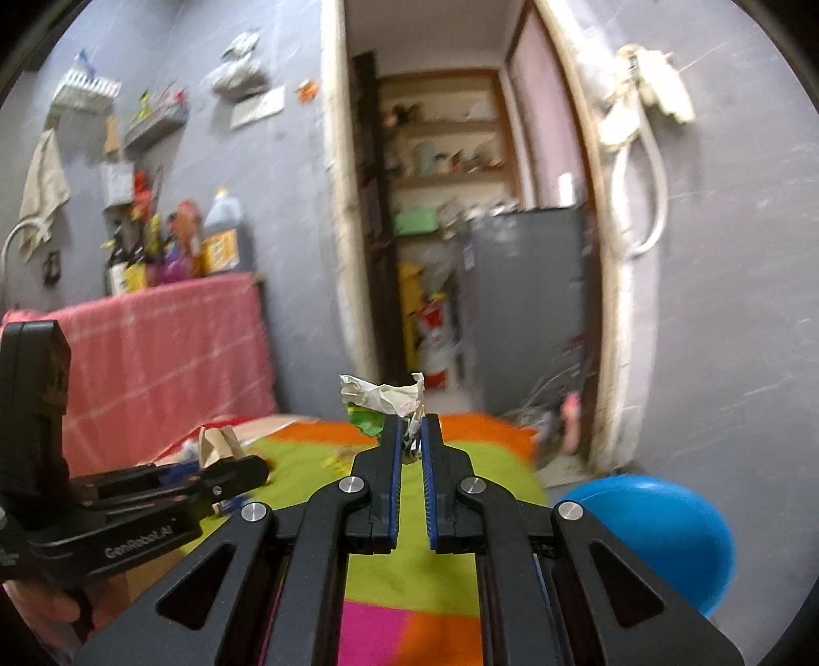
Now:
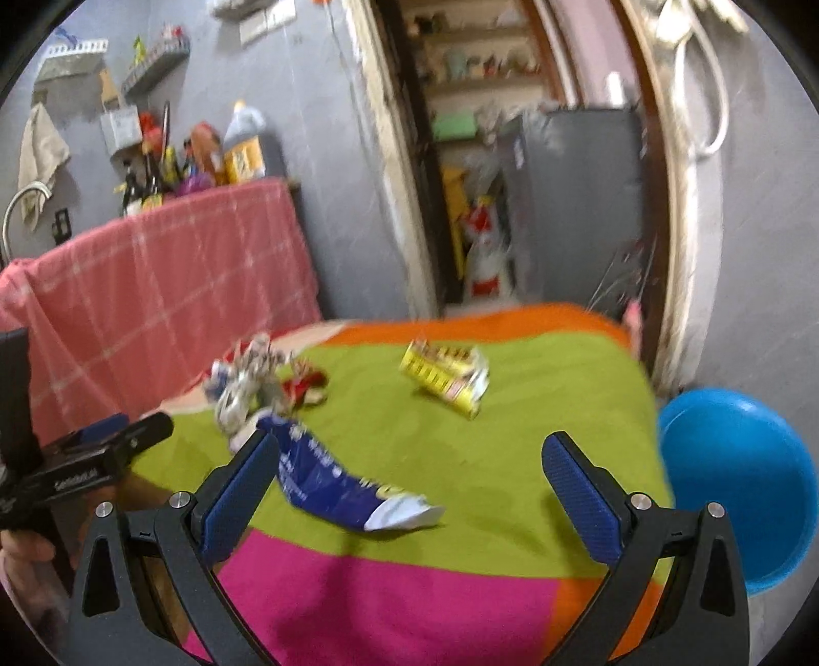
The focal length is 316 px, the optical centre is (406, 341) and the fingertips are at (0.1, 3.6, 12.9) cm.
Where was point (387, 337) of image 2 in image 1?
[326, 438]
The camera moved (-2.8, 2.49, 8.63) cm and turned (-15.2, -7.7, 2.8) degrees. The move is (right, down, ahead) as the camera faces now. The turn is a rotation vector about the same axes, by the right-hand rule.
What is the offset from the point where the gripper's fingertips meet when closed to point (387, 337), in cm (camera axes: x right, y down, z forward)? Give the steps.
Match in image 1: (326, 438)
Lens distortion: too large to triangulate
Estimated depth: about 33.9 cm
Right of the camera = (x - centre x) * depth / focal length = (387 - 406) * 33.9 / 316 = -2.0 cm
Down from the camera = (y - centre y) * depth / focal length = (337 - 341) * 33.9 / 316 = -0.4 cm
Offset = (right, down, depth) - fingertips = (-2.0, -0.4, 33.9) - (0.1, 3.6, 12.9) = (-2.1, -4.0, 21.0) cm
Is that point where the fingertips would close? no
